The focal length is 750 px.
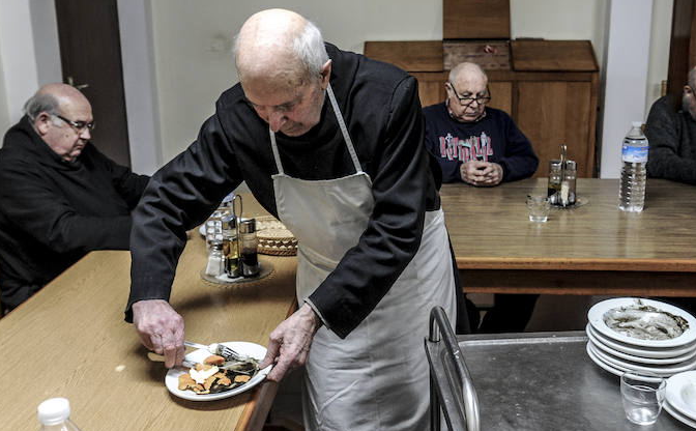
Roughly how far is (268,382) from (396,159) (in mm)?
566

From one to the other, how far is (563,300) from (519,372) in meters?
2.49

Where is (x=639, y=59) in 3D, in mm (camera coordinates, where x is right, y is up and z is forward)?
(2146, 1148, 5373)

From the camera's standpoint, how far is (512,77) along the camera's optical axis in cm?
528

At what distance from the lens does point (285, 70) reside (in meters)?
1.50

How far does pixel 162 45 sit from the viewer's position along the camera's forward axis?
6038 millimetres

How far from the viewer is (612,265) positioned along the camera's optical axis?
7.69 feet

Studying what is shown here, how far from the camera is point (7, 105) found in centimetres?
420

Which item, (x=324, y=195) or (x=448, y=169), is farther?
(x=448, y=169)

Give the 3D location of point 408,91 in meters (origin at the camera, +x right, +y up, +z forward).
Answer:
(0.14, 0.29, 1.74)

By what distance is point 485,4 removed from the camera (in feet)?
18.1

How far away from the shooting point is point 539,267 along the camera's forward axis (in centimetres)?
237

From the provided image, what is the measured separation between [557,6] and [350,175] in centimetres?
440

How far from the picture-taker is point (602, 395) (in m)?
1.39

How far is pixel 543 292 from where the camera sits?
2.43 m

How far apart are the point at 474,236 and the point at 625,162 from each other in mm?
756

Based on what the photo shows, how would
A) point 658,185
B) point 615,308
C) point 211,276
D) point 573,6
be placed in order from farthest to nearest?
point 573,6
point 658,185
point 211,276
point 615,308

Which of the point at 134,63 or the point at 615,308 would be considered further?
the point at 134,63

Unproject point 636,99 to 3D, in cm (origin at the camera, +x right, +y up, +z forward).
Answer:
(214, 86, 543)

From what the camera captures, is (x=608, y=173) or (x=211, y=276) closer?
(x=211, y=276)

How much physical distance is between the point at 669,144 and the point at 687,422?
247cm

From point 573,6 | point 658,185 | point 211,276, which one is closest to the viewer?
point 211,276

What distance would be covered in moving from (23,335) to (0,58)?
278 cm
